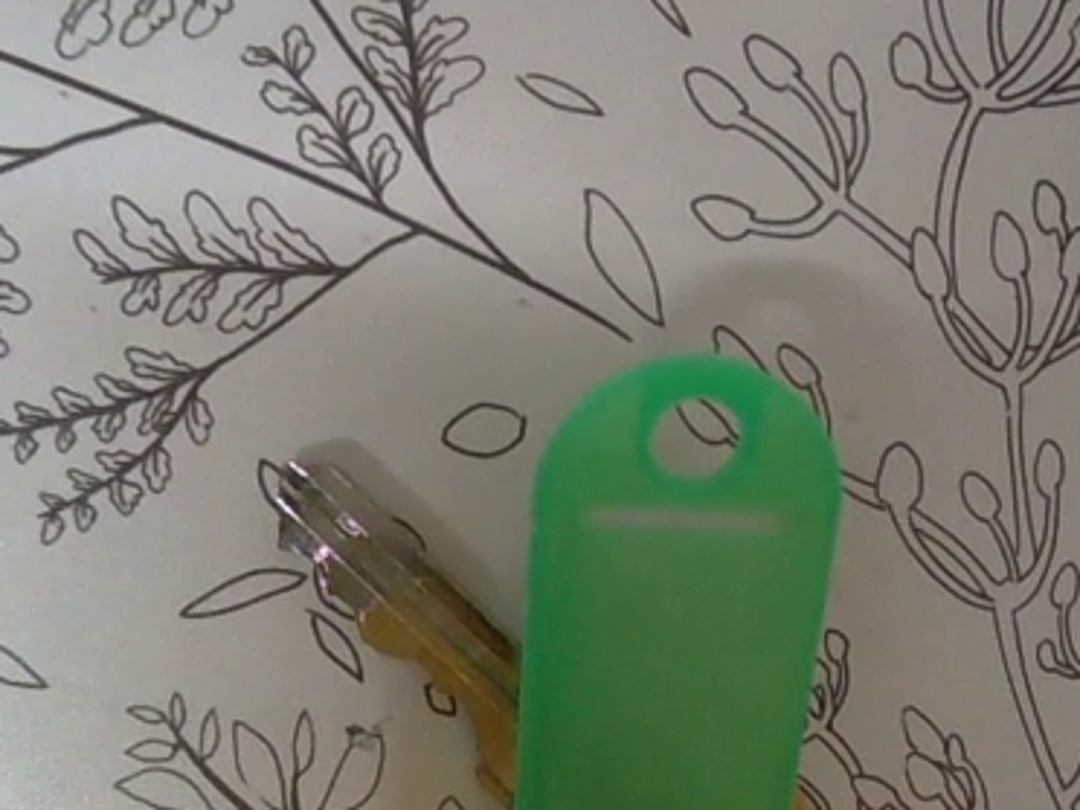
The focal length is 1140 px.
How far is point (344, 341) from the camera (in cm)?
8.6
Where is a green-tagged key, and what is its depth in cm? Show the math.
Pixel: (672, 619)
Endpoints: (524, 631), (815, 669)
Size in the image = √((815 - 524)² + (669 - 631)²) = 293 px
Physical size ≈ 2.2 cm
Distance = focal length × physical size / size in the image = 1140 × 2.2 / 293 = 8.6 cm
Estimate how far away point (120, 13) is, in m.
0.08
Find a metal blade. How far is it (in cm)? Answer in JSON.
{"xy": [381, 570], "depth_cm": 8.8}
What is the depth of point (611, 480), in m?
0.08
